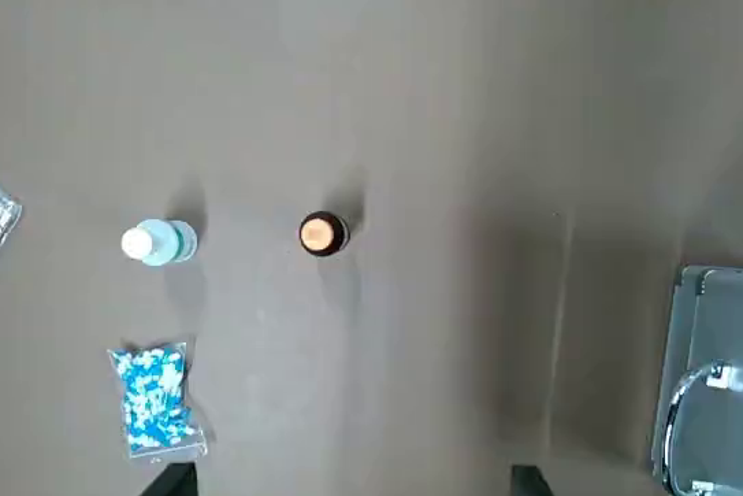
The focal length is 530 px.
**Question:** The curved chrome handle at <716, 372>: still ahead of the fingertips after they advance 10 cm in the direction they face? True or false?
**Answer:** True.

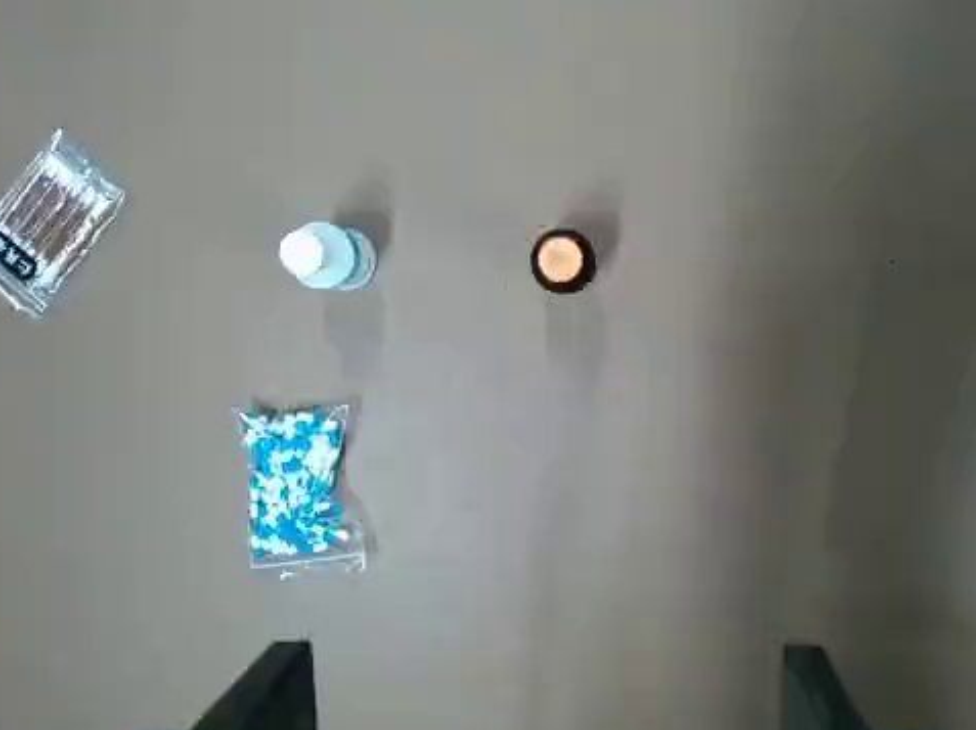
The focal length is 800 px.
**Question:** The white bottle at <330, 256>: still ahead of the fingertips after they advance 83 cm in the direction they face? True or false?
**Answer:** False.

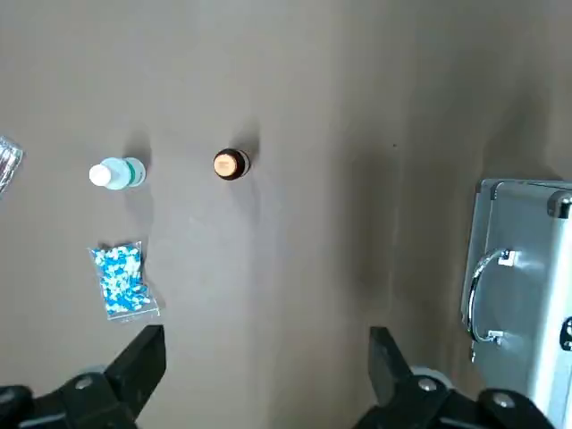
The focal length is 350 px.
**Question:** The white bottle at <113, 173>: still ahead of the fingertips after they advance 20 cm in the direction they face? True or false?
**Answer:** True.

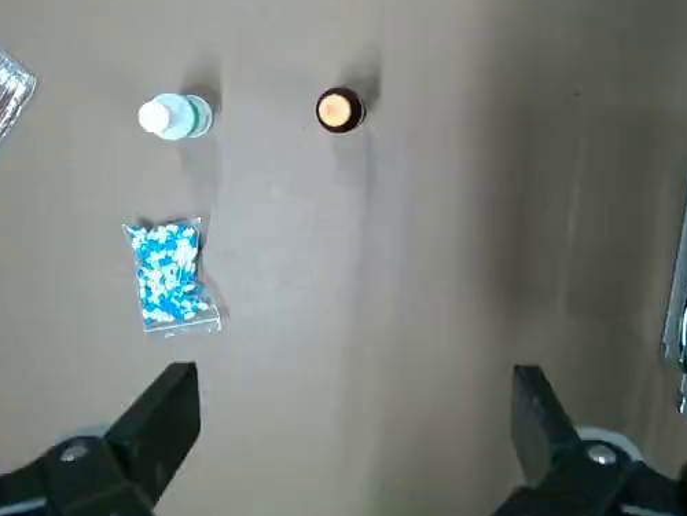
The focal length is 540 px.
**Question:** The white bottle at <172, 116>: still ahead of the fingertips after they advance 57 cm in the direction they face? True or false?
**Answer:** False.

